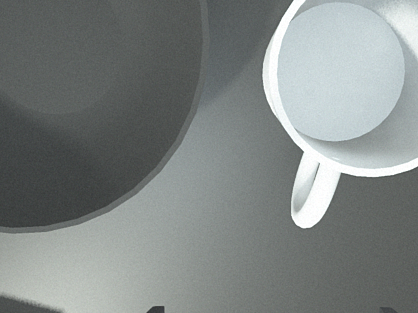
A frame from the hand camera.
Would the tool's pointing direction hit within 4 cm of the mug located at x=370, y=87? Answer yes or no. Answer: no
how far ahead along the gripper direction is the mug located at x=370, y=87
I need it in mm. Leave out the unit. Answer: 112
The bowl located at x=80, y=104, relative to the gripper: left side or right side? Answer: left
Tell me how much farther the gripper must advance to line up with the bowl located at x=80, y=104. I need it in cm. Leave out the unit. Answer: 11.3
